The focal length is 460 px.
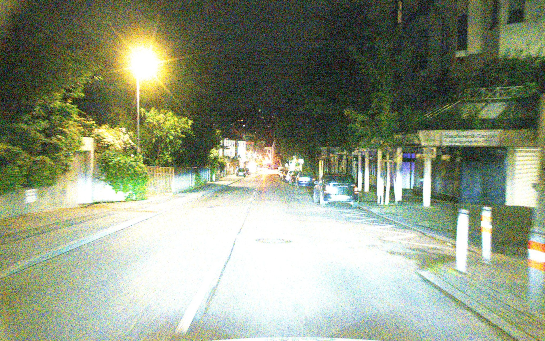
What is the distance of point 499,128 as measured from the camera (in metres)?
17.3

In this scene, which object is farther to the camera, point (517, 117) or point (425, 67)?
point (425, 67)

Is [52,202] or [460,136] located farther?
[460,136]

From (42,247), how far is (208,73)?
20666 millimetres

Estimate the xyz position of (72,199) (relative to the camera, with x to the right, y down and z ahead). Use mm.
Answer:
(-7508, 1122, 16856)

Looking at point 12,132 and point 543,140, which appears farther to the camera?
point 12,132

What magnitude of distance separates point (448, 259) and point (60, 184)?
1303cm

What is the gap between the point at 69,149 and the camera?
52.6 ft

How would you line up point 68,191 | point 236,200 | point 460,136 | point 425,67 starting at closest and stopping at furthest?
point 68,191 → point 460,136 → point 236,200 → point 425,67

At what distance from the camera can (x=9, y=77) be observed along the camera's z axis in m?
13.9

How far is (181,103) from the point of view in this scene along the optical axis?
2955 cm

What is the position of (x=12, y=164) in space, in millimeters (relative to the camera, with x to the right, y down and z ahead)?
(-7223, -74, 12511)

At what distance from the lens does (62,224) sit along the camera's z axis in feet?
38.9

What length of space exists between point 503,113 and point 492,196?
3.31 metres

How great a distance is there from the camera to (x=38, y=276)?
672 centimetres

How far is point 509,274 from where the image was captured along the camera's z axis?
6.71 metres

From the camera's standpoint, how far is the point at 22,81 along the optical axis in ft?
45.4

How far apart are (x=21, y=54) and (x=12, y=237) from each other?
6.72 m

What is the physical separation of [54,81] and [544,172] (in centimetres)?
1537

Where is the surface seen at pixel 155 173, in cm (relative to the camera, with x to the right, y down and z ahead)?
(-683, 30, 2570)

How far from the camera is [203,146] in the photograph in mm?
36507

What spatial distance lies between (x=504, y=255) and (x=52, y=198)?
13506 mm

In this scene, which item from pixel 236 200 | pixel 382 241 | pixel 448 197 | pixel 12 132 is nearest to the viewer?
pixel 382 241
